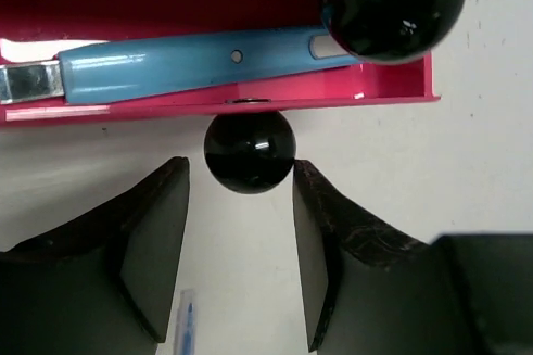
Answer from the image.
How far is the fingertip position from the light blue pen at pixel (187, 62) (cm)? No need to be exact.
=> 4
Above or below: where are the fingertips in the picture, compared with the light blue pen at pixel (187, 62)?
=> below
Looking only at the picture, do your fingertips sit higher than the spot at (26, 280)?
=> yes
